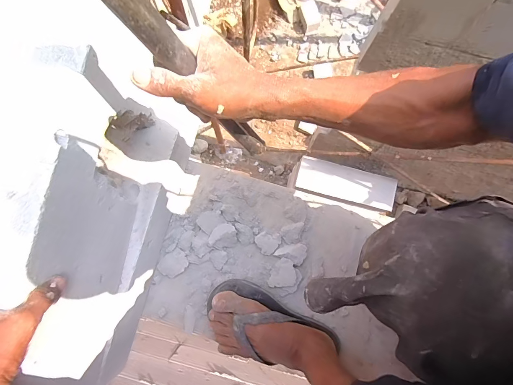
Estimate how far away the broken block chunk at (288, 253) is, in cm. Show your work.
Endpoints: (272, 254), (307, 254)
Physical span ≈ 6.1 cm
Apparent span = 307 − 272 = 35 px
Focal length ≈ 300 px
Distance = focal length × physical span / apparent span = 300 × 6.1 / 35 = 52.3 cm
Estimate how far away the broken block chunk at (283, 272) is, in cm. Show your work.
Endpoints: (267, 280), (296, 280)
Physical span ≈ 5.2 cm
Apparent span = 296 − 267 = 29 px
Distance = focal length × physical span / apparent span = 300 × 5.2 / 29 = 53.8 cm
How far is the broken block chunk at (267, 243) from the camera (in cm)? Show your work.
Endpoints: (254, 241), (281, 241)
Physical span ≈ 4.9 cm
Apparent span = 281 − 254 = 27 px
Distance = focal length × physical span / apparent span = 300 × 4.9 / 27 = 54.4 cm
